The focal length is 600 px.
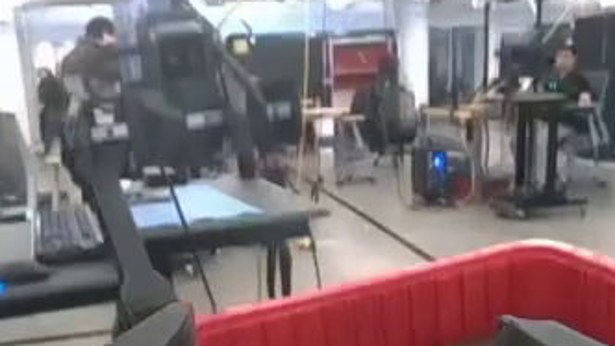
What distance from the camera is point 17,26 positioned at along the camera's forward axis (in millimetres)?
4855

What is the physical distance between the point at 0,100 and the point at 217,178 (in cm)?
403.5

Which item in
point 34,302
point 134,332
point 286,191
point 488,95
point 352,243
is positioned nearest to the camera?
point 134,332

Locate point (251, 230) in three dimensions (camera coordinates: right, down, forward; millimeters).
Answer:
(-117, 119, 1217)

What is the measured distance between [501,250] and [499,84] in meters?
5.097

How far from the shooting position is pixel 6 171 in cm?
354.4

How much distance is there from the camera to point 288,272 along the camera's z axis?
162.6 centimetres

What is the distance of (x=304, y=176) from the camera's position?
6.228m

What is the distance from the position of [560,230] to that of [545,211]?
1.841 feet

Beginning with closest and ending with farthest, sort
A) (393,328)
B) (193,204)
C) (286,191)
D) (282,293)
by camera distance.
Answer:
(393,328), (193,204), (286,191), (282,293)

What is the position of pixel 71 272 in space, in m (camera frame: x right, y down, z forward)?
(-0.464, 0.197, 1.145)

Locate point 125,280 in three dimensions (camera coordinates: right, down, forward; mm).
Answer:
(-235, 138, 753)

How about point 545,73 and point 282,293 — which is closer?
point 282,293

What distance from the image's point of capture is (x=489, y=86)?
5600 millimetres

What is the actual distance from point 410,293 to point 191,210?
0.733 meters

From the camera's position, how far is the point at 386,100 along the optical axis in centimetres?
617.5

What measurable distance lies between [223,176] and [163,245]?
0.583 m

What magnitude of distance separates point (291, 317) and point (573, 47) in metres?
5.567

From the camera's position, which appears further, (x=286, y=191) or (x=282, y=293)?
(x=282, y=293)

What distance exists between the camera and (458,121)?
5747mm

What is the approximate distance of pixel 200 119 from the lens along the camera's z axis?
19.73 inches

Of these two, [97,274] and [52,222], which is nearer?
[97,274]

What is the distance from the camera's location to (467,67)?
20.111 feet
